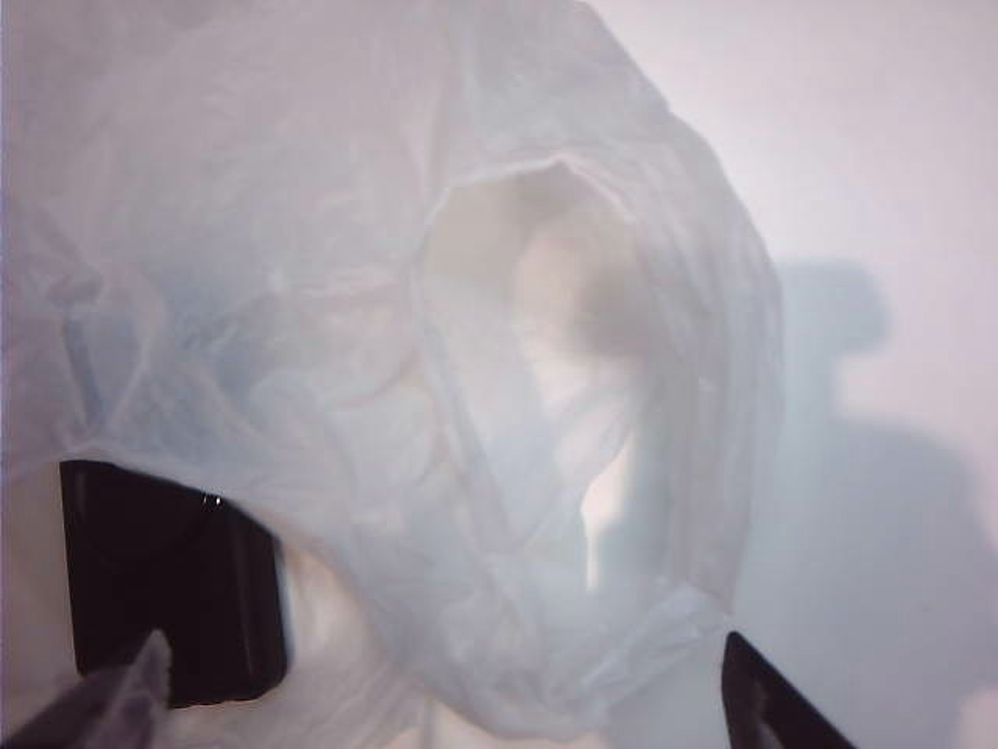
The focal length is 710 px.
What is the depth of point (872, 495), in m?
0.19
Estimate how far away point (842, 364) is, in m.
0.20
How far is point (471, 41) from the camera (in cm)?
23.6
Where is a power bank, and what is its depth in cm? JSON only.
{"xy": [169, 585], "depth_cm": 22.1}
